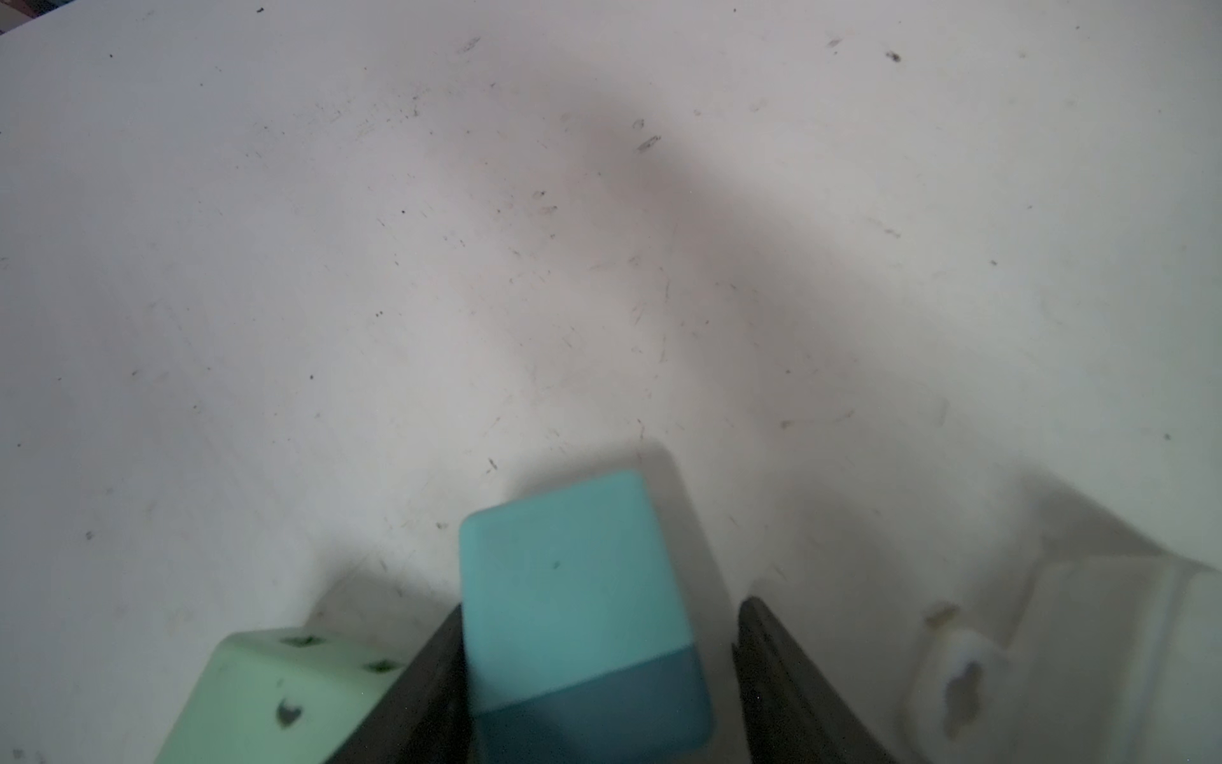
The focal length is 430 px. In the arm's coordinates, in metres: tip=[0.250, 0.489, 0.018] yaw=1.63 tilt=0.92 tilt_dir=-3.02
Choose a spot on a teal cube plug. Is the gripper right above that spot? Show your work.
Teal cube plug: at (569, 561)
Spot straight below the gripper: (604, 620)
Error right in the picture ≈ -0.005 m
Error up in the picture ≈ 0.009 m
Picture right, in the arm's axes = (cos(yaw), sin(yaw)) = (cos(1.63), sin(1.63)) = (-0.059, 0.998)
Picture up, in the arm's axes = (-sin(yaw), cos(yaw)) = (-0.998, -0.059)
Move = error right × picture right + error up × picture up = -0.005 × (-0.059, 0.998) + 0.009 × (-0.998, -0.059) = (-0.009, -0.006) m
Goal = tip + move = (0.250, 0.489) + (-0.009, -0.006) = (0.241, 0.483) m
Distance to move = √((-0.009)² + (-0.006)²) = 0.011 m
Lined up (within 0.02 m)? 0.011 < 0.02, so yes
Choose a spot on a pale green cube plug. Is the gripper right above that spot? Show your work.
Pale green cube plug: at (265, 688)
Spot straight below the gripper: (604, 620)
Error right in the picture ≈ -0.059 m
Error up in the picture ≈ -0.010 m
Picture right, in the arm's axes = (cos(yaw), sin(yaw)) = (cos(1.63), sin(1.63)) = (-0.059, 0.998)
Picture up, in the arm's axes = (-sin(yaw), cos(yaw)) = (-0.998, -0.059)
Move = error right × picture right + error up × picture up = -0.059 × (-0.059, 0.998) + (-0.010) × (-0.998, -0.059) = (0.013, -0.058) m
Goal = tip + move = (0.250, 0.489) + (0.013, -0.058) = (0.263, 0.431) m
Distance to move = √(0.013² + (-0.058)²) = 0.059 m
Lined up (within 0.02 m)? 0.059 ≥ 0.02, so no
